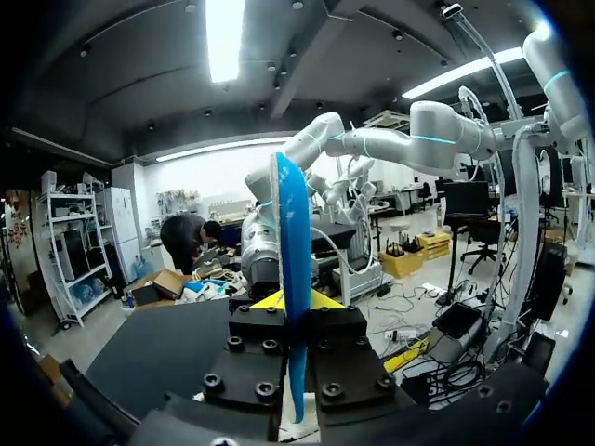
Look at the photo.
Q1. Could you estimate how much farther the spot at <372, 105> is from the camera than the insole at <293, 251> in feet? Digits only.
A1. 14.5

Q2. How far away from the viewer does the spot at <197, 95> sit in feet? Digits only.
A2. 9.3

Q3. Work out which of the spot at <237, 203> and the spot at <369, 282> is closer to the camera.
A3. spot at <369, 282>

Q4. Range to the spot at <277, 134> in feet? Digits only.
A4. 14.5

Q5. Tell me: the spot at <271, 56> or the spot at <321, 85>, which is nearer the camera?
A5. spot at <271, 56>

